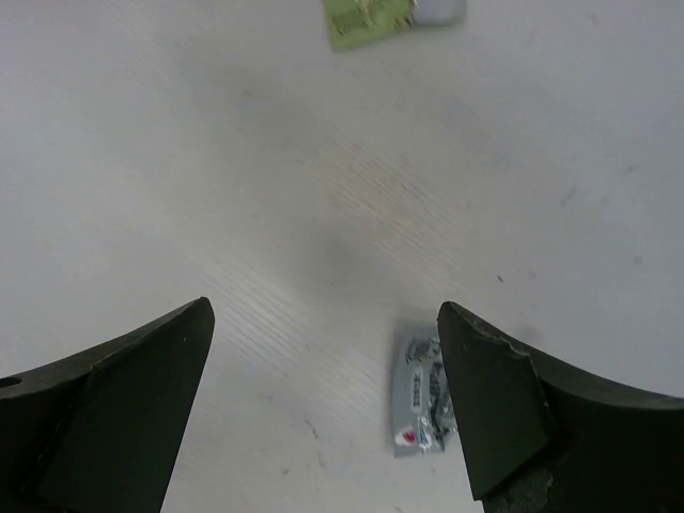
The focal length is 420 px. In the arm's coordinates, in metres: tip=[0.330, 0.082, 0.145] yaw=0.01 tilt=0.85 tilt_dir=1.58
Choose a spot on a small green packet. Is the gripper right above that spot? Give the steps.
Small green packet: pixel (357, 21)
Spot straight below the gripper: (333, 281)
Error right in the image ~ 0.014 m
Error up in the image ~ 0.163 m
Image right, in the arm's axes = (cos(yaw), sin(yaw)) = (cos(0.01), sin(0.01)) = (1.000, 0.010)
Image up, in the arm's axes = (-sin(yaw), cos(yaw)) = (-0.010, 1.000)
Move = error right * image right + error up * image up = 0.014 * (1.000, 0.010) + 0.163 * (-0.010, 1.000) = (0.012, 0.163) m
New position = tip + move = (0.330, 0.082) + (0.012, 0.163) = (0.342, 0.245) m
Distance to move = sqrt(0.012**2 + 0.163**2) = 0.163 m
Lined up (within 0.02 m)? 0.163 >= 0.02, so no
